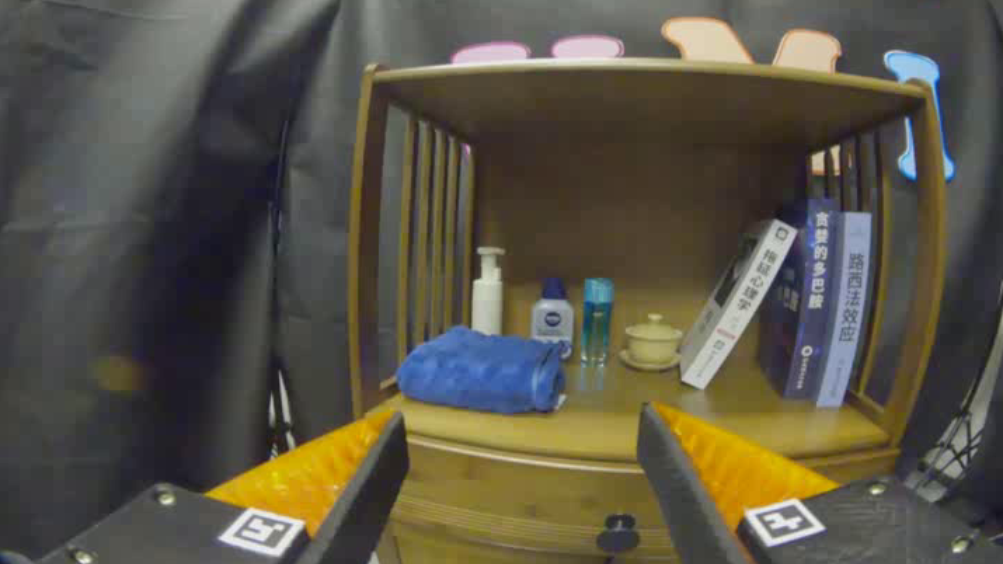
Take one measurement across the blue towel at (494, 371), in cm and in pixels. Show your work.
Actual span ~ 16.6 cm
Endpoints: (406, 358), (563, 382)
Apparent span = sqrt((563 - 406)**2 + (382 - 358)**2) = 159 px
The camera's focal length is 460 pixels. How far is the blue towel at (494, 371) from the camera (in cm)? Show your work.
Depth = focal length * actual span / apparent span = 460 * 16.6 / 159 = 48.0 cm
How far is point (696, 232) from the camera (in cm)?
68.8
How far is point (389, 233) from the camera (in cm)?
74.4
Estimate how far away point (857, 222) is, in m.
0.41
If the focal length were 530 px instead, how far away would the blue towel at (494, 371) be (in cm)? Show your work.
Depth = focal length * actual span / apparent span = 530 * 16.6 / 159 = 55.3 cm
